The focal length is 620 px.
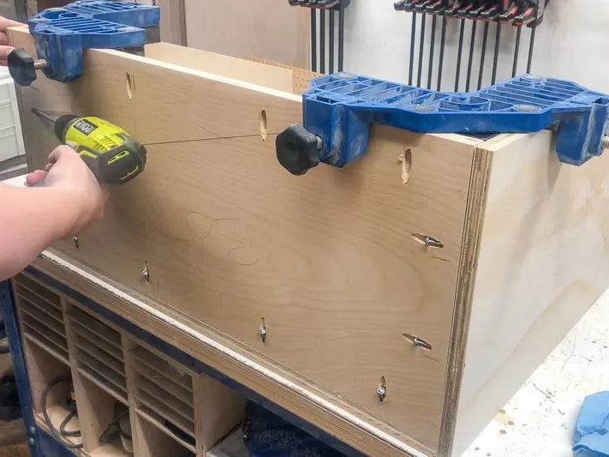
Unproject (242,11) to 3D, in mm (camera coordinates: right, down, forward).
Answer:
(-196, -689, 1962)

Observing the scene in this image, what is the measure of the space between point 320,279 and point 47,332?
2.48 ft

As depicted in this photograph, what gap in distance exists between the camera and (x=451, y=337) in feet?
1.96

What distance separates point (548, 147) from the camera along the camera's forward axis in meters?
0.61

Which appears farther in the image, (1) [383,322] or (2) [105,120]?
(2) [105,120]

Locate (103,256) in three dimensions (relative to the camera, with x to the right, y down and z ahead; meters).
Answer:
(-0.32, 0.04, 0.97)

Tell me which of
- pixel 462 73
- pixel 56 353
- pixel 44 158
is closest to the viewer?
pixel 44 158

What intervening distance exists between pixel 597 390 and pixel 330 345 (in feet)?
1.19

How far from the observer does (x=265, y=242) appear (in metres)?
0.73

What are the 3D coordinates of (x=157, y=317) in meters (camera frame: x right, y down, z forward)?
(-0.21, 0.13, 0.90)

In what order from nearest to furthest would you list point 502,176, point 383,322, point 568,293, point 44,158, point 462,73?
1. point 502,176
2. point 383,322
3. point 568,293
4. point 44,158
5. point 462,73

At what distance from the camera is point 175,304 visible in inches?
35.0

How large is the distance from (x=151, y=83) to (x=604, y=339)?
721mm

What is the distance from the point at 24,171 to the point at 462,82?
1.16m

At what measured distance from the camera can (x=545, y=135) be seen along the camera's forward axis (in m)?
0.60

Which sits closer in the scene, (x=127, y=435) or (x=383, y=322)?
(x=383, y=322)

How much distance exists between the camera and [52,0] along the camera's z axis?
6.57 feet

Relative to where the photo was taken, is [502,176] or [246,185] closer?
[502,176]

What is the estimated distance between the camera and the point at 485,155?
1.68 ft

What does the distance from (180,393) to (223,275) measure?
0.34m

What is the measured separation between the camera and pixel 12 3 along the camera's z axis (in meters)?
1.99

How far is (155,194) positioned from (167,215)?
0.11 ft

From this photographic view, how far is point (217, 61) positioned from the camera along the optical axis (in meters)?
0.98
